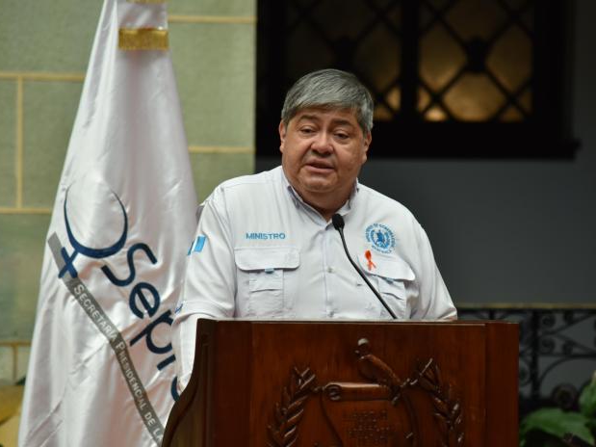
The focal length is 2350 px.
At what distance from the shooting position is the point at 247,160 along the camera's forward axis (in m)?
9.75

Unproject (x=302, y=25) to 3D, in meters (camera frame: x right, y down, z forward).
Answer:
(0.03, -1.31, 15.59)

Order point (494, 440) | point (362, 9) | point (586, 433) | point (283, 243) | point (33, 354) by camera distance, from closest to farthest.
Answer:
point (494, 440)
point (283, 243)
point (33, 354)
point (586, 433)
point (362, 9)

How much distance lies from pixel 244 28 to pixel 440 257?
253 inches

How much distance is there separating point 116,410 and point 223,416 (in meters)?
3.16

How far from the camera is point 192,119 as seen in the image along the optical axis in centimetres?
974

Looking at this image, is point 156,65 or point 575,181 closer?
point 156,65

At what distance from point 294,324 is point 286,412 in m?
0.21

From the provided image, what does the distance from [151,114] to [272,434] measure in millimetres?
3499

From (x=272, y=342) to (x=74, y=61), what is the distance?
14.3ft

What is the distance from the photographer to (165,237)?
28.7ft

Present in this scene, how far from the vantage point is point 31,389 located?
8.51 m

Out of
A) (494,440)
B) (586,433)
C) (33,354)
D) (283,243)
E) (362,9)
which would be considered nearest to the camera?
(494,440)

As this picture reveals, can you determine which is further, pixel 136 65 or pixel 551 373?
pixel 551 373

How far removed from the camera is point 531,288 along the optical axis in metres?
16.2

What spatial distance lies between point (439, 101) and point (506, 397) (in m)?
10.1

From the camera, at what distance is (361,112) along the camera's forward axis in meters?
6.97

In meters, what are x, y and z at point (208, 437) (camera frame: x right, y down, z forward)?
(-0.21, 0.50, 5.50)

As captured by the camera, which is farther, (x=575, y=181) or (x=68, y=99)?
(x=575, y=181)

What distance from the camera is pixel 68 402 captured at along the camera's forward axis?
8.50m

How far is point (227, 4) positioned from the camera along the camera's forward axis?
32.1ft

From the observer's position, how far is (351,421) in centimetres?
555

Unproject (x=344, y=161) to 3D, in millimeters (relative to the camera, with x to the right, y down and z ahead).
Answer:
(136, -183, 6934)
